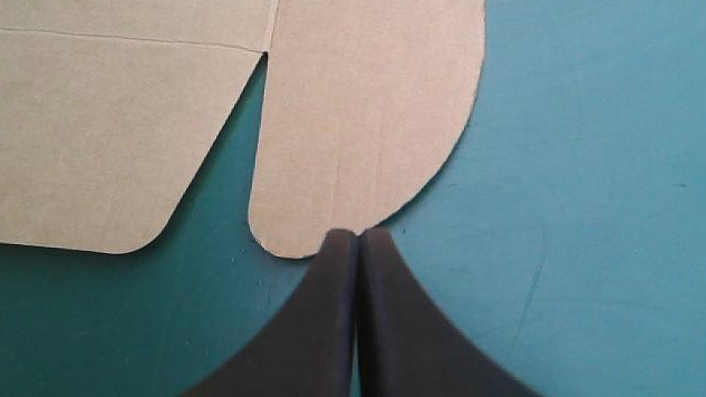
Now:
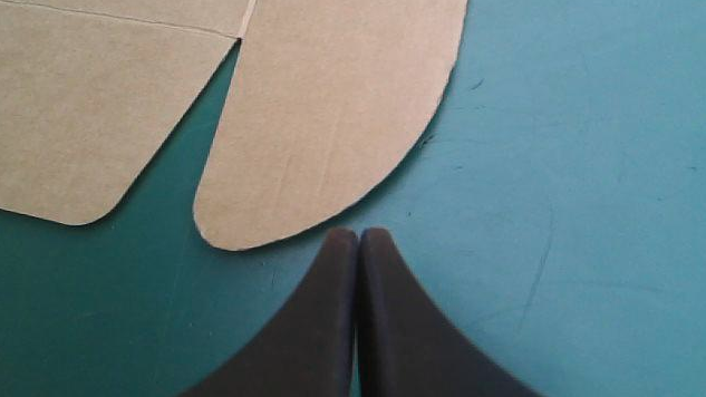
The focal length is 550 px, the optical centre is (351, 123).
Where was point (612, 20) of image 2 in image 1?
[602, 40]
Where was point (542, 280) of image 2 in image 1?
[535, 297]
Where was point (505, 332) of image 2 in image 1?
[499, 349]
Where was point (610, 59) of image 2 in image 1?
[600, 78]
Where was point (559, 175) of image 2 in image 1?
[551, 192]
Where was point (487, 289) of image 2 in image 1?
[481, 306]
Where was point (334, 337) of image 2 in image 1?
on the gripper
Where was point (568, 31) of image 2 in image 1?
[558, 51]
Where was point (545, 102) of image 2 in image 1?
[537, 120]
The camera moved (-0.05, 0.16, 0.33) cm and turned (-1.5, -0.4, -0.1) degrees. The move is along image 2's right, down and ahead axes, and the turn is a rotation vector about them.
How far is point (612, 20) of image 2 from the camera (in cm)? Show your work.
Match in image 1: (602, 40)
Lens distortion: small
Corrected for the turn = (602, 40) rotated by (1.5, 0.4, 0.1) degrees = (608, 25)
Shift in y = 25 − 20 = 5 px, too small to triangulate
Depth ≈ 24.0 cm
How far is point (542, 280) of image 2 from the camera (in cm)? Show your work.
Match in image 1: (535, 297)
Lens distortion: small
Corrected for the turn = (535, 297) rotated by (1.5, 0.4, 0.1) degrees = (538, 282)
Shift in x = 538 − 542 = -4 px, too small to triangulate
Depth ≈ 20.5 cm
